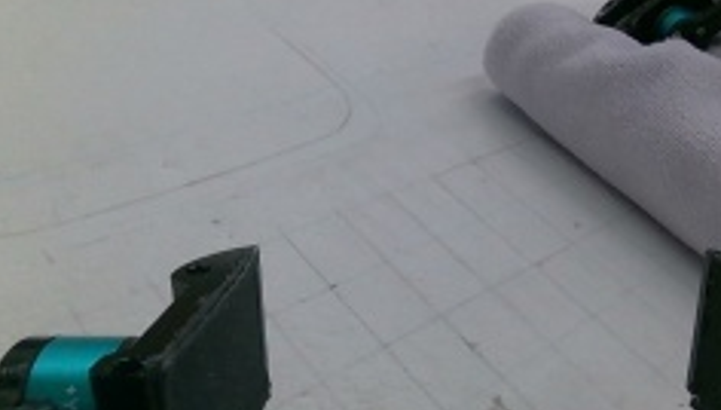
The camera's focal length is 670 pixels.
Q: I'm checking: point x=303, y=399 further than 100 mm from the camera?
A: Yep.
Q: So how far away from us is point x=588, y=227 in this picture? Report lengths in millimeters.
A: 217 mm.
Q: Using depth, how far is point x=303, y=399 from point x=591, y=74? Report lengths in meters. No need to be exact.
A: 0.15 m.
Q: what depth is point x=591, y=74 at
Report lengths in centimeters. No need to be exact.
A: 23 cm.
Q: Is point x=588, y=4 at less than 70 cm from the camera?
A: Yep.
